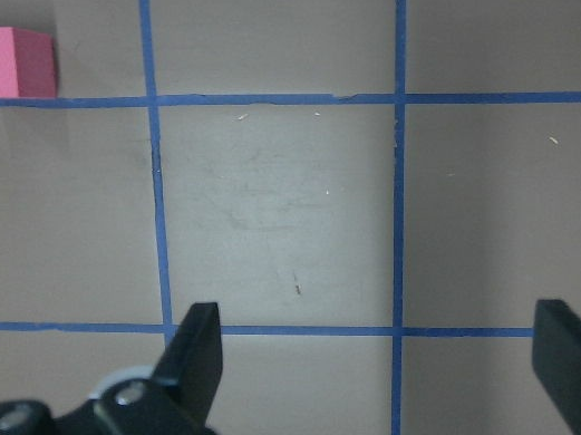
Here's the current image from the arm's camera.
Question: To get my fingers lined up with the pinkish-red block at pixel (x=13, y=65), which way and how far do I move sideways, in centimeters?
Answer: Left: 29.9 centimeters.

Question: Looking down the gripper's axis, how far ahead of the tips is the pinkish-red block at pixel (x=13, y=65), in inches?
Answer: ~12.0 inches.

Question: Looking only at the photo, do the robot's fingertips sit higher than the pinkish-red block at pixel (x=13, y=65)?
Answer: No.

